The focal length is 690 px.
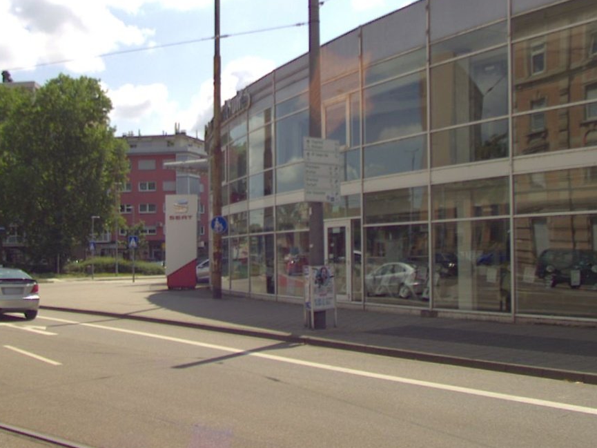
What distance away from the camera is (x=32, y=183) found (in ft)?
190

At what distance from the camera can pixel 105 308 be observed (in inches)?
835

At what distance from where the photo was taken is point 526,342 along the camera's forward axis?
11.9m

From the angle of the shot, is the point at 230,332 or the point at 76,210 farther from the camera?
the point at 76,210

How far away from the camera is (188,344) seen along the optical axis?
12411mm

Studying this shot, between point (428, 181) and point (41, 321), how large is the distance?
34.1 ft

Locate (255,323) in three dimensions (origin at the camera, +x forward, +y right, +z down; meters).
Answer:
(15.76, -1.02, 2.21)

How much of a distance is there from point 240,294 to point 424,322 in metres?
10.3

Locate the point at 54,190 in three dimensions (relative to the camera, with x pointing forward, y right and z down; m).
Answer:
(61.36, -22.57, -3.09)

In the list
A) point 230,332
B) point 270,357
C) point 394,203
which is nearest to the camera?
point 270,357

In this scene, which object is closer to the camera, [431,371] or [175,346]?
[431,371]

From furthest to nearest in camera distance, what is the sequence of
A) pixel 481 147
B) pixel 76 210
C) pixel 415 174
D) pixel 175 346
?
pixel 76 210
pixel 481 147
pixel 415 174
pixel 175 346

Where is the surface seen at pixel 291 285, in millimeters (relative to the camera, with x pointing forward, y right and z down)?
(22574, -265, 1955)

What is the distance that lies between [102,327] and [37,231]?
53485 millimetres

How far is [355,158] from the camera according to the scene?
721 inches

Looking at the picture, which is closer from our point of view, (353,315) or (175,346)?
(175,346)

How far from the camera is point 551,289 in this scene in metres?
15.1

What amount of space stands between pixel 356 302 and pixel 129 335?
660cm

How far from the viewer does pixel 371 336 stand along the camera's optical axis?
12912mm

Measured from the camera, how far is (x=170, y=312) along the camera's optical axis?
19119 mm

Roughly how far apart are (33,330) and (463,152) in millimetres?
10675

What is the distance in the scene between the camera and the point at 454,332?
44.2 feet

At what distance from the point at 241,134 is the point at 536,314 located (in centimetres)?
1486
